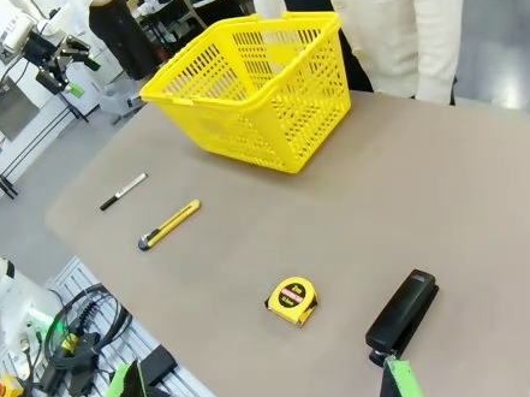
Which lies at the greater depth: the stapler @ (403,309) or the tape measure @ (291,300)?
the tape measure
